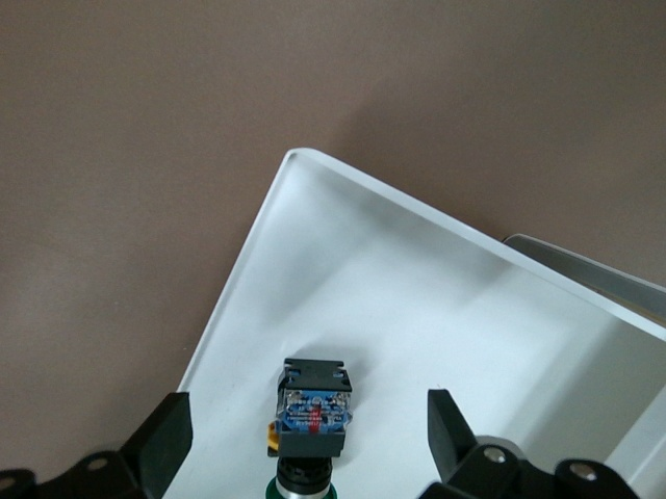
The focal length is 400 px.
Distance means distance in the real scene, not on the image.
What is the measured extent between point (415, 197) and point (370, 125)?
59mm

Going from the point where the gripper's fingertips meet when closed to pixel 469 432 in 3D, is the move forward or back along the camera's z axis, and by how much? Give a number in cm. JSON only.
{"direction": "back", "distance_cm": 4.7}

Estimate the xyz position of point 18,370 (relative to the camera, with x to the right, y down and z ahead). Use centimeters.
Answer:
(-22.5, 8.5, 28.2)

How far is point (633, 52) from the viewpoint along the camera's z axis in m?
0.275

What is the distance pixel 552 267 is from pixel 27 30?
337 mm

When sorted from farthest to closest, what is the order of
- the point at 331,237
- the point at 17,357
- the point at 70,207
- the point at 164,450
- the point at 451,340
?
the point at 17,357
the point at 70,207
the point at 451,340
the point at 331,237
the point at 164,450

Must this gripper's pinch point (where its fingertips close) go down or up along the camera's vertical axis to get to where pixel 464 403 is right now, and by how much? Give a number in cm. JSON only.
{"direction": "down", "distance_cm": 3.0}

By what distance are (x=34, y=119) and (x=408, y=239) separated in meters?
0.233

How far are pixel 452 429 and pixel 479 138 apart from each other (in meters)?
0.216

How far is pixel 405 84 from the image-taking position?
0.859ft

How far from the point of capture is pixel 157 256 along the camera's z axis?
27.2 cm

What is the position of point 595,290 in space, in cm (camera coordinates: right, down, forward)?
(14.0, 2.1, 21.4)

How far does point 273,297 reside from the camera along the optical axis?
20.4 centimetres

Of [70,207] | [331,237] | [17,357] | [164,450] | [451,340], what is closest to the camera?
[164,450]

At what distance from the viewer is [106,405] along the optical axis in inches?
11.71

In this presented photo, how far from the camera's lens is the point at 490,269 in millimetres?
207

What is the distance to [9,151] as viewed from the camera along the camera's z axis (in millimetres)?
243

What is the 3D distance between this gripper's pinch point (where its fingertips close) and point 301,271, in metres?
0.063

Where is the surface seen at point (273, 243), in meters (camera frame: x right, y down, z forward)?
(-0.030, -0.004, 0.196)

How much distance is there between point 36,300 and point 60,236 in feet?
0.165

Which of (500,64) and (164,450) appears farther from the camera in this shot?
(500,64)

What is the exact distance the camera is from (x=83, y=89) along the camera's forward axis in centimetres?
23.9

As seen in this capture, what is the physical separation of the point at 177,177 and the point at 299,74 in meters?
0.102

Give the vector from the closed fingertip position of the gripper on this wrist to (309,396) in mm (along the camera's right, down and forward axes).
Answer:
(-2, 12, 34)

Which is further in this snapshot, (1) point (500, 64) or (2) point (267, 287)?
(1) point (500, 64)

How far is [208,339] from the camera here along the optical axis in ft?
0.671

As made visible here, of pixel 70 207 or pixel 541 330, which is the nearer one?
pixel 541 330
